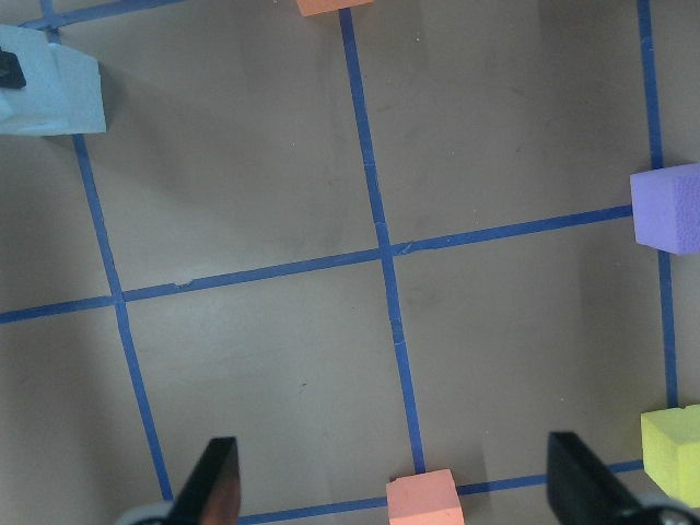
Tell me which way, left or right, the TCP should go for the coral-orange foam cube at x=423, y=498.
Right

Tell me how far into the scene the coral-orange foam cube at x=423, y=498 sits, measured from the camera.
About 439 mm

